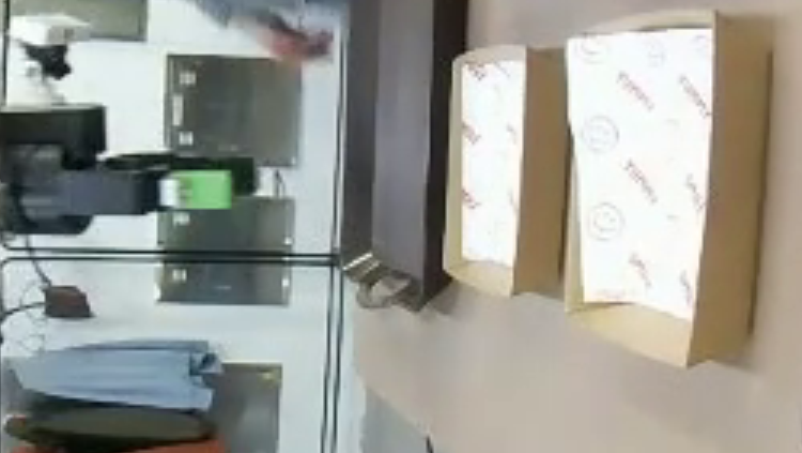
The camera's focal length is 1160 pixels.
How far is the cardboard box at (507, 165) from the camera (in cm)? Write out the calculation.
True size ≈ 14.2 cm
Edges: (502, 294), (513, 50)
Size in the image = √((513 - 502)² + (294 - 50)²) = 244 px
Distance from the camera = focal length × true size / size in the image = 1160 × 14.2 / 244 = 67.5 cm
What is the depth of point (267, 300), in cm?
428.8
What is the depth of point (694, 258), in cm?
45.0
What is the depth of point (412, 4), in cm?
89.9
